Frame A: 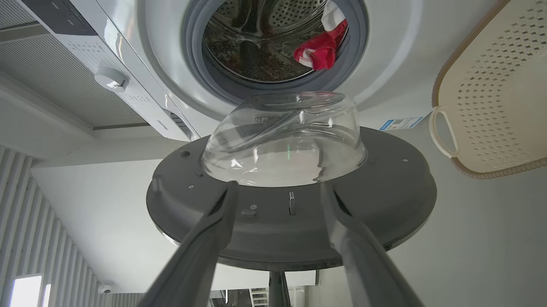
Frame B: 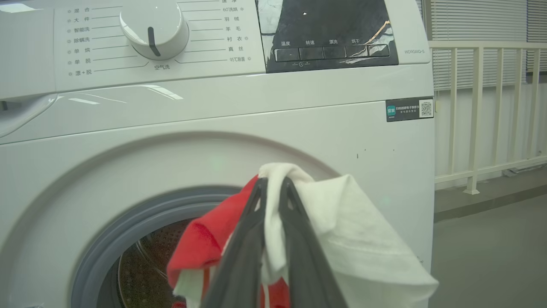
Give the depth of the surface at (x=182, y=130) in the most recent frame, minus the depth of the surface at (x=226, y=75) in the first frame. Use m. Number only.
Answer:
-0.308
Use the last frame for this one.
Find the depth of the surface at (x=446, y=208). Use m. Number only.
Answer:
1.211
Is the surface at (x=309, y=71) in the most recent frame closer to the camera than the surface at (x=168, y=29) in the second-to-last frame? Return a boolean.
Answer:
true
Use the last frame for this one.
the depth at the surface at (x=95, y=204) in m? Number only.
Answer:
0.187
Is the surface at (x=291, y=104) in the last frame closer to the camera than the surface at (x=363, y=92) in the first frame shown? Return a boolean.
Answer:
true
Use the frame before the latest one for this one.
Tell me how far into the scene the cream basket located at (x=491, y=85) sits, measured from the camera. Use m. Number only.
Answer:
0.393
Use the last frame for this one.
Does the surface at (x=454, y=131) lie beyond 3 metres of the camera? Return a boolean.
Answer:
false
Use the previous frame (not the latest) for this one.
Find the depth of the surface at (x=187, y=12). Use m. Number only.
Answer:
0.299
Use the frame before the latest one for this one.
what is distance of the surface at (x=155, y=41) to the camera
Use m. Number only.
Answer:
0.342
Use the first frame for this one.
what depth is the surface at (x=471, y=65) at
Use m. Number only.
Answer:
0.372
